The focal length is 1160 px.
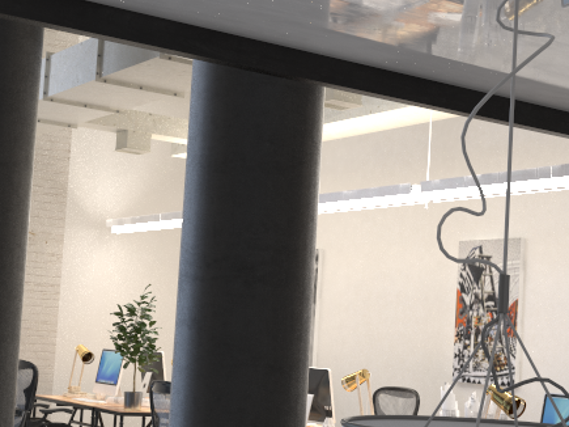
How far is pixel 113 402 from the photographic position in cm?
1039

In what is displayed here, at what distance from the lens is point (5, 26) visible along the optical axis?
7017mm

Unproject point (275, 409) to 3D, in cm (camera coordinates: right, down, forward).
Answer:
(-3, 72, 425)

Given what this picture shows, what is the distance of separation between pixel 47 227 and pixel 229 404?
7.98 m

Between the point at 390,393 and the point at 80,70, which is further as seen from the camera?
the point at 390,393

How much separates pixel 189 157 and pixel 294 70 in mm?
1089

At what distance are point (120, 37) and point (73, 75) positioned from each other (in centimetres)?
476

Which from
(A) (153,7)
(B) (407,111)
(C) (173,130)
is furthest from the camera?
(C) (173,130)

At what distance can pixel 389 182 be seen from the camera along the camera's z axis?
1076 cm

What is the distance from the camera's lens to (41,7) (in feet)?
10.0

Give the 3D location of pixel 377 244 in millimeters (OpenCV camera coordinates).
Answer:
(867, 288, 10797)

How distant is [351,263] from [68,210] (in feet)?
9.98

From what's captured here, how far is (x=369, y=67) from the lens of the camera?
12.0ft

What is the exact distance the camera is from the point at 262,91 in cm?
434

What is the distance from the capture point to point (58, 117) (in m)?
8.93

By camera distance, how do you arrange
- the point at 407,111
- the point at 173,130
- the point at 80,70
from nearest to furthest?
the point at 80,70, the point at 407,111, the point at 173,130

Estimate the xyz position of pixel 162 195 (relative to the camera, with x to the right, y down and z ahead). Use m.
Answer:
(-1.32, -0.19, 12.61)

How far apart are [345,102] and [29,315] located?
17.9 ft

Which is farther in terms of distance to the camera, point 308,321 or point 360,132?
point 360,132

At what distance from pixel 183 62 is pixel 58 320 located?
570cm

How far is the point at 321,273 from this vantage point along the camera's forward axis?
1150 cm

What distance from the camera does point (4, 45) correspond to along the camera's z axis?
23.0 ft
